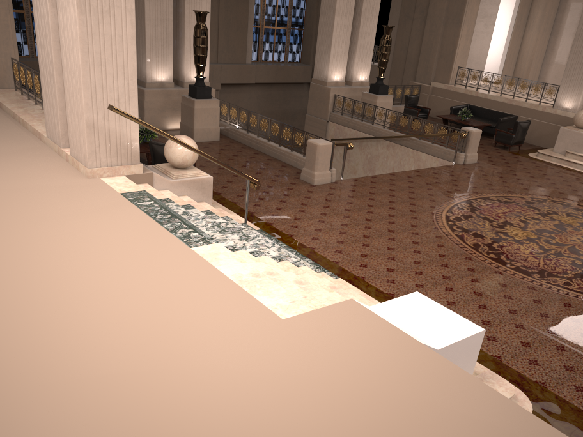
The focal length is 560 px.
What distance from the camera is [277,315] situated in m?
4.54

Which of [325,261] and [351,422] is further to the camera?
[325,261]

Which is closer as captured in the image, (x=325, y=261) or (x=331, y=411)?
(x=331, y=411)

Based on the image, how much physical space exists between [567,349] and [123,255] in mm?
4997

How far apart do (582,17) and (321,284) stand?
1403 centimetres

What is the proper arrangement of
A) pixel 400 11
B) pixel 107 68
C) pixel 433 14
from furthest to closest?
1. pixel 400 11
2. pixel 433 14
3. pixel 107 68

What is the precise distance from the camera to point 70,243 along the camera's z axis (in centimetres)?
546

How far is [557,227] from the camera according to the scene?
1040cm

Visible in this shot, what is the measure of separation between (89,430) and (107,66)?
5.11m

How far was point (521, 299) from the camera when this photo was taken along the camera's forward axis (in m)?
7.42

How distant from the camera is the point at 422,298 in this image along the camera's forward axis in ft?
17.7

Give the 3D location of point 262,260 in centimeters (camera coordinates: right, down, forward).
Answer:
(-32, 46, 615)

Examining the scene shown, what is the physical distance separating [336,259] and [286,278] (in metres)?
2.66

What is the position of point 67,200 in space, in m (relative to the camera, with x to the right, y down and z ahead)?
(-2.57, -0.19, 6.54)

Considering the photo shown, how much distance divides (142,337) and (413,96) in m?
16.2

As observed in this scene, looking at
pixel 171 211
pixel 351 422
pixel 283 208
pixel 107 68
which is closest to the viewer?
pixel 351 422

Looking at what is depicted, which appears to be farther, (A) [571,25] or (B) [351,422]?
(A) [571,25]

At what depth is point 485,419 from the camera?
3.53 m

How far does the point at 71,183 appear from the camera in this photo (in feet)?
23.3

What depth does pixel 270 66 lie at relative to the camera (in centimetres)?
2397

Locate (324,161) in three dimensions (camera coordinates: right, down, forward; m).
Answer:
(0.65, -1.10, 11.36)

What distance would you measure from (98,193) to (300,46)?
2024 cm

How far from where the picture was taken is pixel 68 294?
4.55 metres
